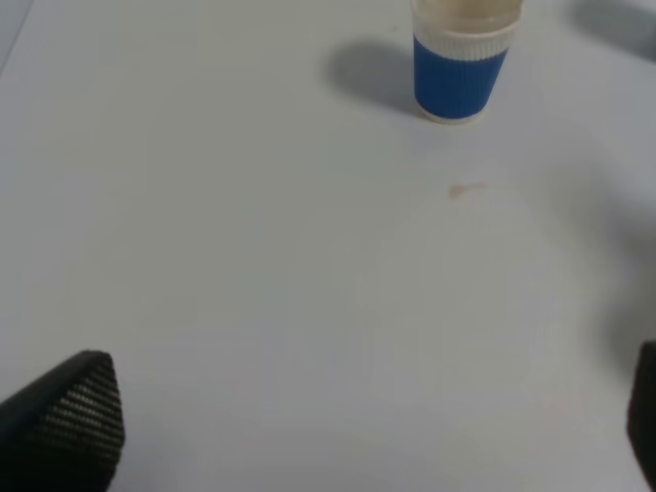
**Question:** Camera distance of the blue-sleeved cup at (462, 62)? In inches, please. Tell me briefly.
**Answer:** From the viewpoint of this photo, the blue-sleeved cup at (462, 62) is 16.6 inches away.

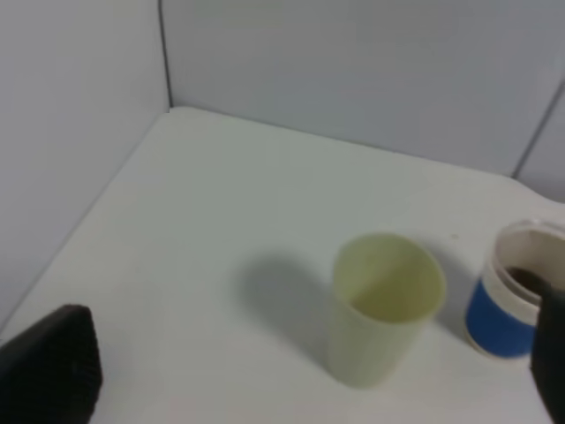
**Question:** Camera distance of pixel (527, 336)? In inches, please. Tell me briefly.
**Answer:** From the viewpoint of this photo, pixel (527, 336) is 14.5 inches away.

